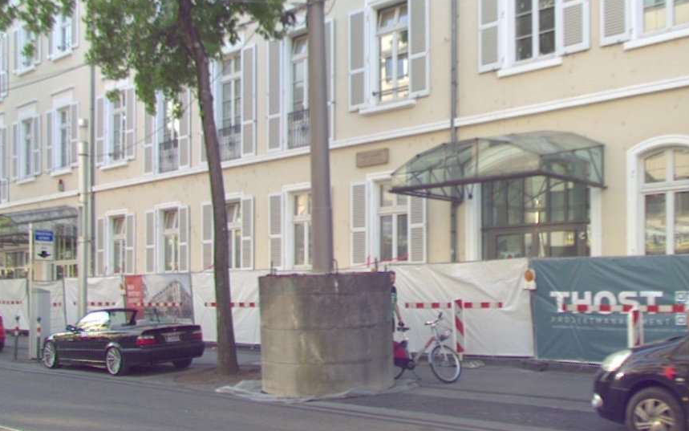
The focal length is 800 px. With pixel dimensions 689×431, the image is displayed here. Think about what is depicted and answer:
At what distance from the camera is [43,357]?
17.8 metres

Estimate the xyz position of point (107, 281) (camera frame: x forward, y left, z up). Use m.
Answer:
(24.46, 7.12, -1.94)

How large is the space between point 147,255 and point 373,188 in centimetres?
932

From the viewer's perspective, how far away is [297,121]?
2062 cm

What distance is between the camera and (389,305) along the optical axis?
499 inches

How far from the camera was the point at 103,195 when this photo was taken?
26.8 m

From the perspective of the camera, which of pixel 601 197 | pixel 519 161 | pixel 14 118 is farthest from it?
pixel 14 118

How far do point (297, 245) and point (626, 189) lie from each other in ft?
29.4

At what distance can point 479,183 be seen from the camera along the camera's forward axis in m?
13.4

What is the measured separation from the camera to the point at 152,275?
79.9 ft

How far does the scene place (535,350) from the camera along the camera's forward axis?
14.2 m

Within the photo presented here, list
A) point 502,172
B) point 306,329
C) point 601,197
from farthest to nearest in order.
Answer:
1. point 601,197
2. point 502,172
3. point 306,329

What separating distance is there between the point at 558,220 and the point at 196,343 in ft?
24.5

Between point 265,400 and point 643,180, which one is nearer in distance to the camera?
point 265,400

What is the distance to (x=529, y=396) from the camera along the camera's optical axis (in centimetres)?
1162

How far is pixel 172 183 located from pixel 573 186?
13.0m

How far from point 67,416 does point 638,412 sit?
7.03m

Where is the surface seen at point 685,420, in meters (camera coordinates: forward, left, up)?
(7.66, -3.39, -1.98)

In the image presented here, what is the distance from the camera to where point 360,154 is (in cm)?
1848

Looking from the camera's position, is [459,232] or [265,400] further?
[459,232]

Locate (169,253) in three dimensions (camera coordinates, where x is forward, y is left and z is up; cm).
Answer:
(2456, 528, -114)

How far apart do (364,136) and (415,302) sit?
14.1 feet

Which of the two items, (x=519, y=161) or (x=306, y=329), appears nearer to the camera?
(x=306, y=329)
